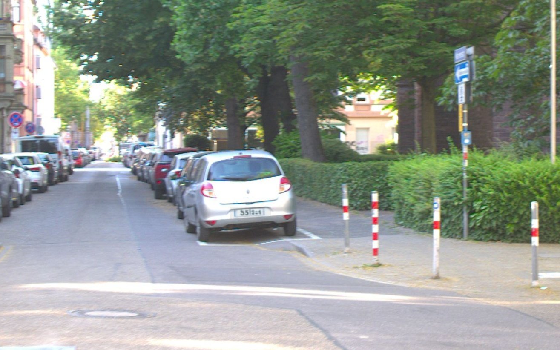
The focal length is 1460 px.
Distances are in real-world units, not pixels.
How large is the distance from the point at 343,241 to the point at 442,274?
15.7 ft

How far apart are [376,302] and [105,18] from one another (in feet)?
167

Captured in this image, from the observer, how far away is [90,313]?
41.1ft

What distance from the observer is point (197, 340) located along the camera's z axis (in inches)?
425

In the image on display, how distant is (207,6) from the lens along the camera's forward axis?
3768 cm

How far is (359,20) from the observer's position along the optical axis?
105 feet

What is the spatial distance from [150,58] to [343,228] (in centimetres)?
3839

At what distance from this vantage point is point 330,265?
19603 mm

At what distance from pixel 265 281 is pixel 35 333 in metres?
5.89

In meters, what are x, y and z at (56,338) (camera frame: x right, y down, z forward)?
(-1.66, 1.21, 10.83)

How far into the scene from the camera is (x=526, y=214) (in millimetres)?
21340

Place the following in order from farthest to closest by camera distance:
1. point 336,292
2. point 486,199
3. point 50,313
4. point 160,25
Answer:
point 160,25, point 486,199, point 336,292, point 50,313

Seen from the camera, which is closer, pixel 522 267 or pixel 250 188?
pixel 522 267

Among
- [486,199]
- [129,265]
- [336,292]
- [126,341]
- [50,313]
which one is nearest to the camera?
[126,341]

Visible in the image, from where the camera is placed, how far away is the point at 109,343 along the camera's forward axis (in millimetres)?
10606

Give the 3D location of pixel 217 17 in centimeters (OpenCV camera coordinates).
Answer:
(-161, -405, 3773)

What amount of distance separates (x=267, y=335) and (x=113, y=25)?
4405 cm

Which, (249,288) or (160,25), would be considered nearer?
(249,288)

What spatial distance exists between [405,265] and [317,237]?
472 centimetres

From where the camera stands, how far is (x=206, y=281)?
16456 millimetres

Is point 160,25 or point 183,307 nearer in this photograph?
point 183,307

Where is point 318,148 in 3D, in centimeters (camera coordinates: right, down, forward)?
(117, -80, 4420)

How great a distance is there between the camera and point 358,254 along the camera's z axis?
67.7 feet
